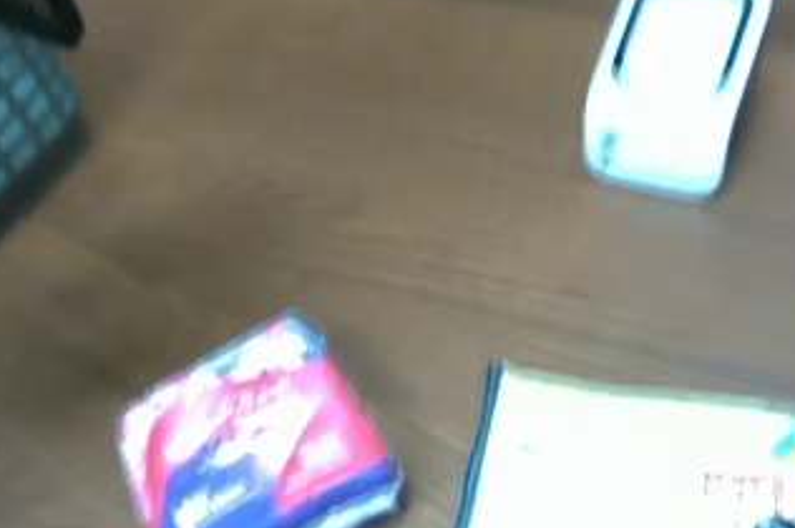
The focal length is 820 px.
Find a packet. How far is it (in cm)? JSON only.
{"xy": [260, 466], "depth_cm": 42.8}
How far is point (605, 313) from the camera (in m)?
0.49
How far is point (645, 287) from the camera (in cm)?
49.5
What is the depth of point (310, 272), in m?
0.58
